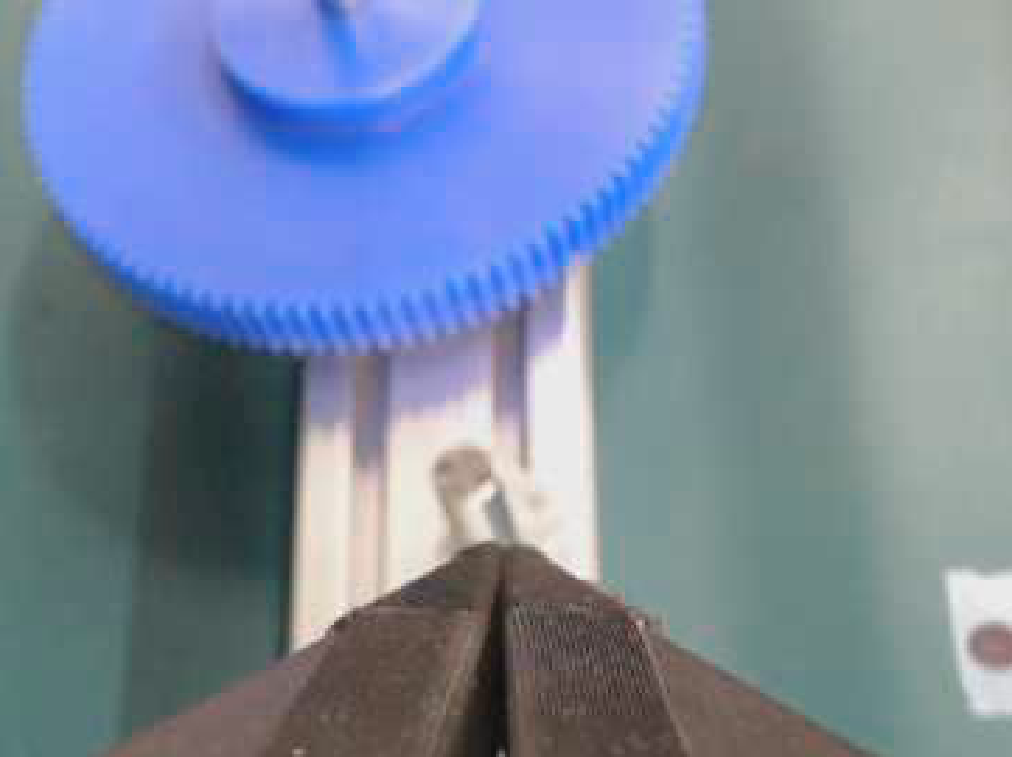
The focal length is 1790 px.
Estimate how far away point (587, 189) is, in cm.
37.9
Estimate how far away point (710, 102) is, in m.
0.460
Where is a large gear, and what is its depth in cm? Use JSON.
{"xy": [315, 178], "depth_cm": 38.8}
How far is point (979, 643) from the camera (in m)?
0.378
